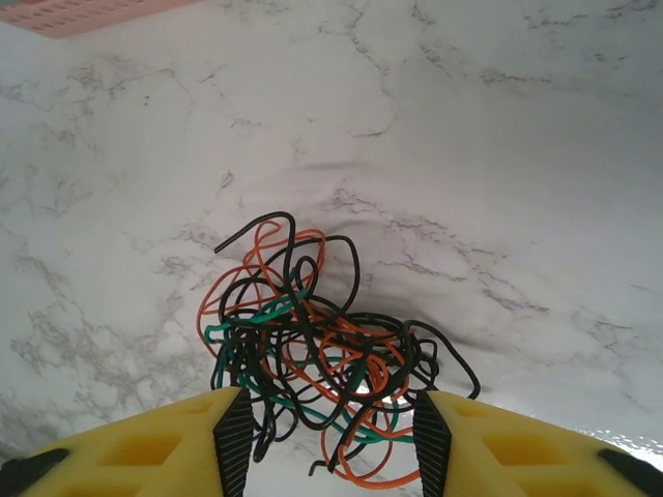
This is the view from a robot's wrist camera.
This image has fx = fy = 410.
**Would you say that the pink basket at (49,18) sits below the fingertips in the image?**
no

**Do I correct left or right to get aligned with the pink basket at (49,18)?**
left

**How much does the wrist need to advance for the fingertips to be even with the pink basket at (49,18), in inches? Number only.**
10.8

